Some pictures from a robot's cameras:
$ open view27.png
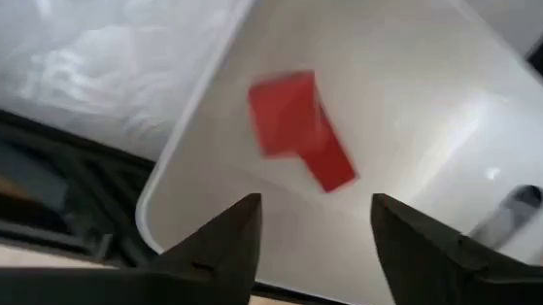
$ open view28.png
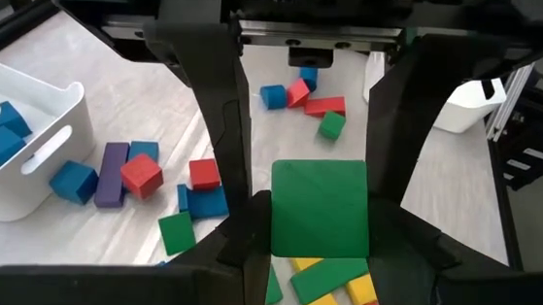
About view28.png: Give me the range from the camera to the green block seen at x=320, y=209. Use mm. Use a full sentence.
Seen from the camera, the green block seen at x=320, y=209 lies at a depth of 96 millimeters.

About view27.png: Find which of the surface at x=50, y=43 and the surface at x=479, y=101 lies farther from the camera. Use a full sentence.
Between the surface at x=50, y=43 and the surface at x=479, y=101, the one lying at greater depth is the surface at x=479, y=101.

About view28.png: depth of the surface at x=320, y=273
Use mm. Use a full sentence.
The camera sees the surface at x=320, y=273 at a depth of 319 millimeters.

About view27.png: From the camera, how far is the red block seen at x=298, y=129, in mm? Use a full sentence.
Looking through the camera, the red block seen at x=298, y=129 is about 179 millimeters away.

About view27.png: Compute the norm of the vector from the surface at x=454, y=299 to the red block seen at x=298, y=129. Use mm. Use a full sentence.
Taking depth into account, the surface at x=454, y=299 and the red block seen at x=298, y=129 are 128 millimeters apart.

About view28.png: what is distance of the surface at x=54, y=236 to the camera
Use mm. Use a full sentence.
Along the camera's viewing axis, the surface at x=54, y=236 is 311 millimeters out.

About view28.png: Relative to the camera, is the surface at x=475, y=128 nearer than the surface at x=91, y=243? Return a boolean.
false

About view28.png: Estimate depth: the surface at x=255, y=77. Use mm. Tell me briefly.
The surface at x=255, y=77 is at a depth of 500 millimeters.

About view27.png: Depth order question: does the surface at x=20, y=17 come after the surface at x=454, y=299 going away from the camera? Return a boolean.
true

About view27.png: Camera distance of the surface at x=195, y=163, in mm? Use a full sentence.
The camera sees the surface at x=195, y=163 at a depth of 184 millimeters.

